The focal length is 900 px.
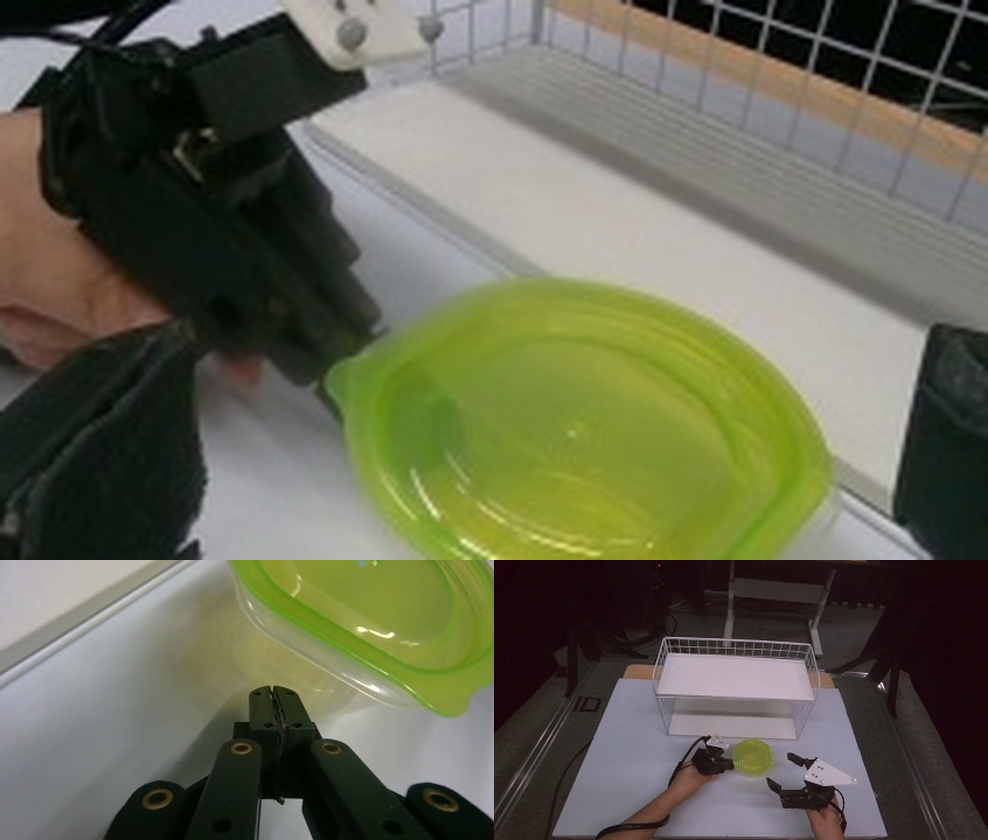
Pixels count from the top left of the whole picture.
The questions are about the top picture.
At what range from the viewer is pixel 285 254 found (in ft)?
0.83

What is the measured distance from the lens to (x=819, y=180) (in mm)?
398

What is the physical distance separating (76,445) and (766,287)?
293 millimetres

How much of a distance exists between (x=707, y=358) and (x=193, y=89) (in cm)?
14.2

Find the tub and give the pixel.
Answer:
(579, 437)

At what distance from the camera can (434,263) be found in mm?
359

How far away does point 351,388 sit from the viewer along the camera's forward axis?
209 millimetres

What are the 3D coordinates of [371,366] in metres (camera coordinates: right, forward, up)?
(-0.029, 0.214, -0.021)

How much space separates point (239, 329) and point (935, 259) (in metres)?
0.27

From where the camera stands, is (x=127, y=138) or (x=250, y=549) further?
(x=250, y=549)

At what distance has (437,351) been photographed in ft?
0.73

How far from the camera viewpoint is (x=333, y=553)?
244mm

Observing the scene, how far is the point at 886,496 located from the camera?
0.26 meters

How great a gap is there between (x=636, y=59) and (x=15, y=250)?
13.79 inches

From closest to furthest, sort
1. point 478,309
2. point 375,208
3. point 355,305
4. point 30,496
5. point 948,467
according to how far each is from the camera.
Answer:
point 30,496
point 948,467
point 478,309
point 355,305
point 375,208

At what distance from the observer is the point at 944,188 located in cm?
39.8

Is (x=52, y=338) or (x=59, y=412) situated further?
(x=52, y=338)

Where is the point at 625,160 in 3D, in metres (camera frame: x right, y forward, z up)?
(0.057, 0.406, 0.053)
